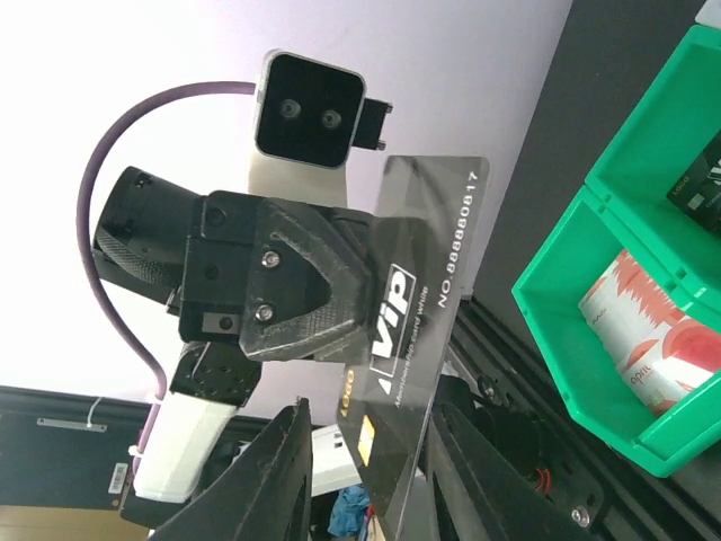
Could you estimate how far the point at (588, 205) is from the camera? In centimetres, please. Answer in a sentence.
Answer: Looking through the camera, the point at (588, 205) is about 35.3 centimetres away.
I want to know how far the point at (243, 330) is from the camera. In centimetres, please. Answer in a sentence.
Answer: Along the camera's viewing axis, the point at (243, 330) is 17.8 centimetres out.
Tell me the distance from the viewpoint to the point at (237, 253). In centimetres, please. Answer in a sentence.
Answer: The depth of the point at (237, 253) is 19.1 centimetres.
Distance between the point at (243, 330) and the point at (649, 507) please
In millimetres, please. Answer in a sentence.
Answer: In the real scene, the point at (243, 330) and the point at (649, 507) are separated by 340 millimetres, point to point.
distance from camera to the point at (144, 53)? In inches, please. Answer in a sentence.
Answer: The point at (144, 53) has a depth from the camera of 21.9 inches.
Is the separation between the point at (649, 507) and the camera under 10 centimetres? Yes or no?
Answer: no
